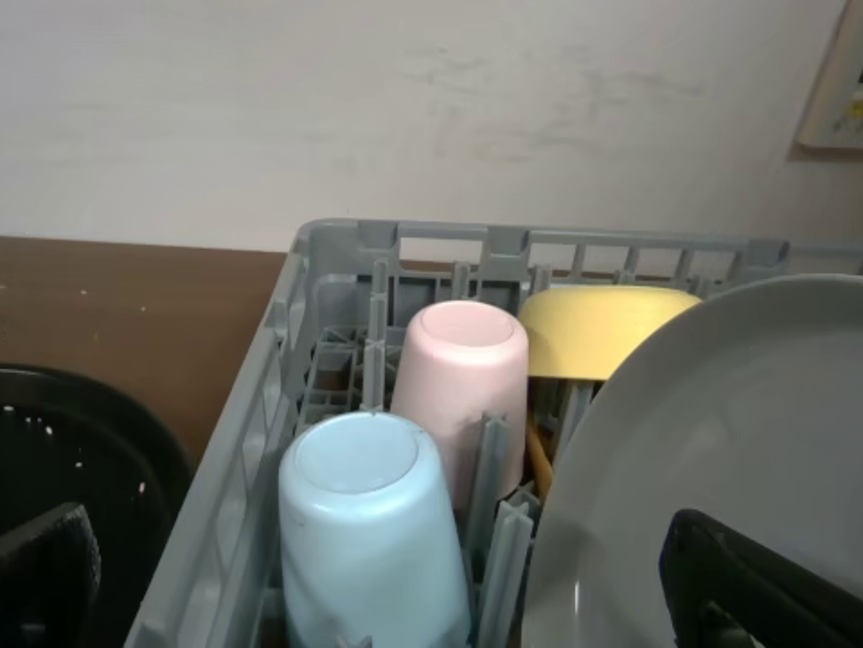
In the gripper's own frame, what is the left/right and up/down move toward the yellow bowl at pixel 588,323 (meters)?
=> 0.109 meters to the right, then 0.051 meters down
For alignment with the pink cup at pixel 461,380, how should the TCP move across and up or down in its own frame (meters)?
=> 0.040 meters to the right, then 0.062 meters down
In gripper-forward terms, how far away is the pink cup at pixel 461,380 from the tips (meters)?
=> 0.158 meters
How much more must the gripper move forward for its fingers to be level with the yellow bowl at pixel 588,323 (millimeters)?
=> 197 millimeters
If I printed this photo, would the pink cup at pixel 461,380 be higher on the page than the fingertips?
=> yes
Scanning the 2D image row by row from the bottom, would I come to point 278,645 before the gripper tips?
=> yes
